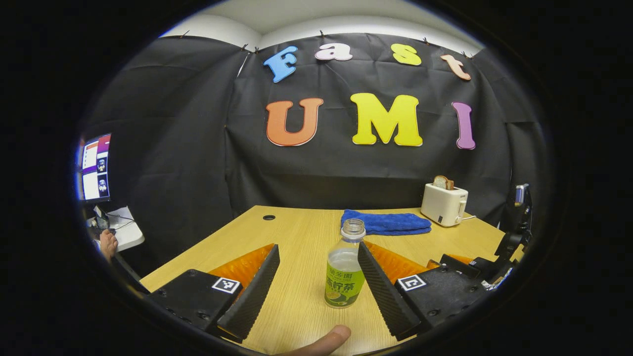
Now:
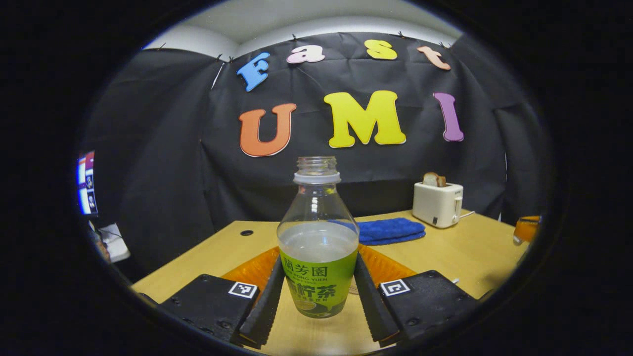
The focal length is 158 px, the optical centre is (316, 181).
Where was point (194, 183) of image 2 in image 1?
[216, 168]
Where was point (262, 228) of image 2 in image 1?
[284, 214]
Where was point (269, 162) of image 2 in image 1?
[294, 152]
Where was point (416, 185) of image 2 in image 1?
[427, 185]
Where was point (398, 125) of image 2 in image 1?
[417, 129]
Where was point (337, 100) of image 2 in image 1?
[363, 100]
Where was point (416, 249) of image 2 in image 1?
[422, 242]
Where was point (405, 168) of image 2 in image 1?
[418, 169]
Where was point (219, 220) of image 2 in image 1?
[240, 204]
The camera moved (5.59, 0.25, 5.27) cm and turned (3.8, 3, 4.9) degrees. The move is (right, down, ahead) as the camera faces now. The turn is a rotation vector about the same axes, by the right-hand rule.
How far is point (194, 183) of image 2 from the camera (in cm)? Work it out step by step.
Match in image 1: (216, 168)
Lens distortion: too large to triangulate
Estimated depth ~ 61.6 cm
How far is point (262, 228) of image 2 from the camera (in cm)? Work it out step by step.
Match in image 1: (284, 214)
Lens distortion: too large to triangulate
Estimated depth ~ 58.4 cm
